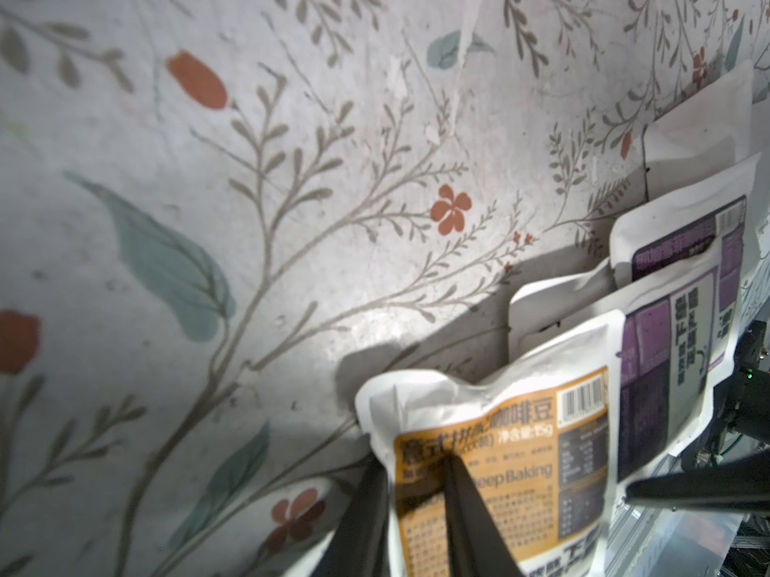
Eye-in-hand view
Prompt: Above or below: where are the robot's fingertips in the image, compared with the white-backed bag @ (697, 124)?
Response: below

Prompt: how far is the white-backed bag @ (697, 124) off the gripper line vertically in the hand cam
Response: up 8.4 centimeters

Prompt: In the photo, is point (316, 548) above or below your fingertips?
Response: below

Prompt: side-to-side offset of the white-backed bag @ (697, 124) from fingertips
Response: right 13.6 centimeters

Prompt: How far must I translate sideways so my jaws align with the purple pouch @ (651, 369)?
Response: right 9.3 centimeters

